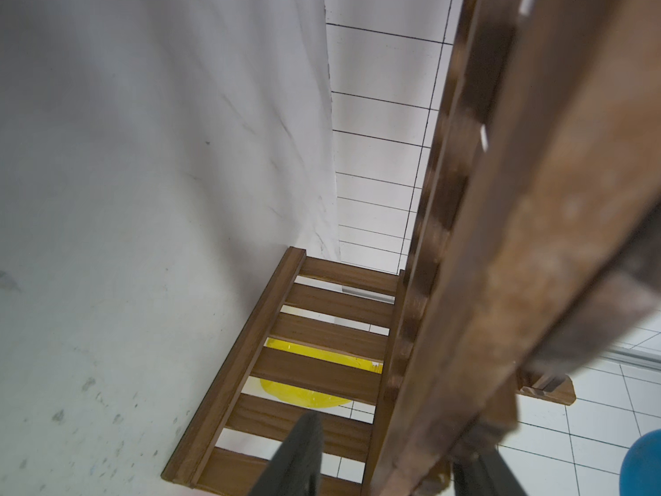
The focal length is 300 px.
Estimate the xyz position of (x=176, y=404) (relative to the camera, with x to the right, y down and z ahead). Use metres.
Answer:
(-0.097, 0.095, 0.207)

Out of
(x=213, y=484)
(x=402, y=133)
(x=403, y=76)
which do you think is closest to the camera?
(x=213, y=484)

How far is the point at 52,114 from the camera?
11.2 cm

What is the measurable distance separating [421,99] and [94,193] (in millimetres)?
357

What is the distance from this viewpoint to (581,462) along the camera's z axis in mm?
565

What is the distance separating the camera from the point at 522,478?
1.844ft

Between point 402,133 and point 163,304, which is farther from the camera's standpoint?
point 402,133

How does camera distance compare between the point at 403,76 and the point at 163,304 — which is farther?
the point at 403,76

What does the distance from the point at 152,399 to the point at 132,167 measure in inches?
4.74

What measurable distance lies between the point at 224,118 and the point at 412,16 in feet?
0.80

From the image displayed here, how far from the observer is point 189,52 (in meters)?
0.16

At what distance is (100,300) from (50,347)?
0.85 inches

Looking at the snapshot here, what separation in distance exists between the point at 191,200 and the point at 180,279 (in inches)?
1.71

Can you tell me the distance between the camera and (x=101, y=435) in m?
0.15

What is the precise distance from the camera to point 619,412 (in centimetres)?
60.3

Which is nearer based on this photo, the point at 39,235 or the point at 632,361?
the point at 39,235

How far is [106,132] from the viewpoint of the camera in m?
0.13

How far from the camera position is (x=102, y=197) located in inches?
5.25

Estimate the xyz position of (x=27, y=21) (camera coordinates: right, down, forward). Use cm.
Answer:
(-8.7, -6.1, 10.2)

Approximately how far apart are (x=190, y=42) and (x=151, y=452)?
21.5cm

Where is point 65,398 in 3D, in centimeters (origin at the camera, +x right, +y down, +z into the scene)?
(-10.4, 5.6, 13.5)

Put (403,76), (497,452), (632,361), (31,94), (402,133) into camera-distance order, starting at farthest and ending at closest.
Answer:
(632,361) → (402,133) → (403,76) → (31,94) → (497,452)

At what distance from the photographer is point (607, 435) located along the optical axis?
0.58 meters
